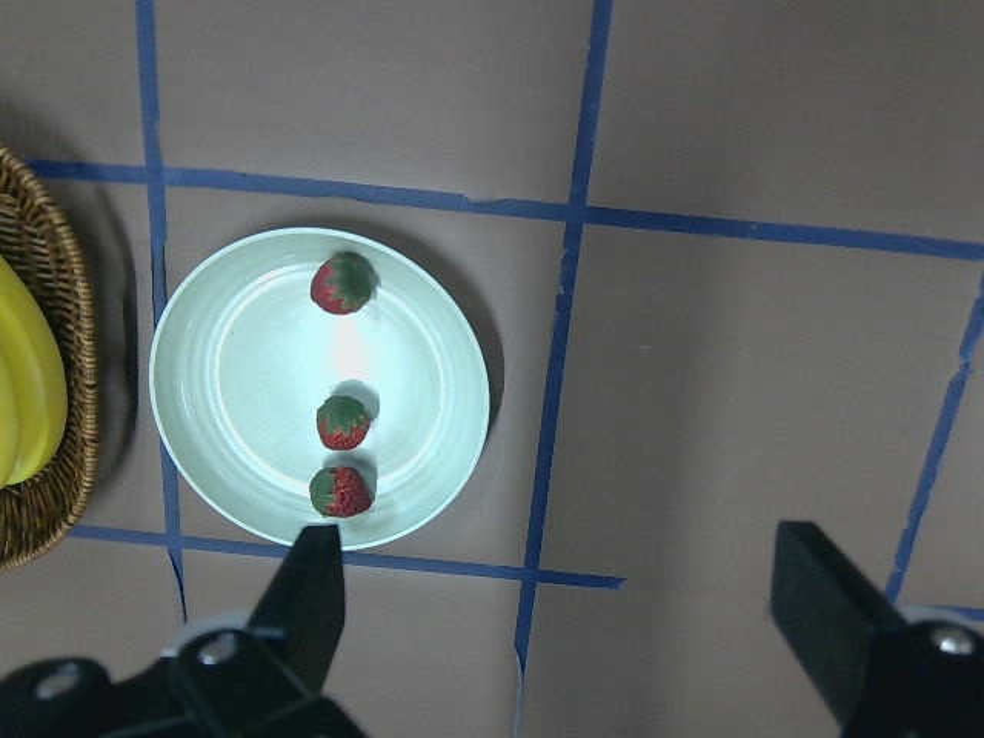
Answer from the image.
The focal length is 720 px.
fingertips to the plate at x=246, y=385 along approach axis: 27.4 centimetres.
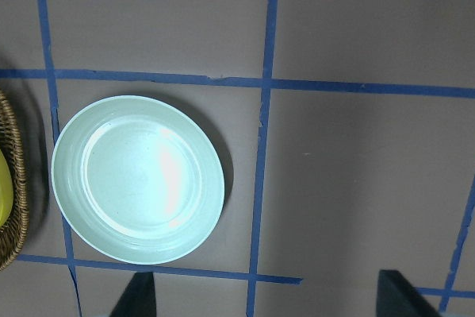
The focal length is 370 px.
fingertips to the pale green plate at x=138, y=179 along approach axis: 27.8 centimetres.
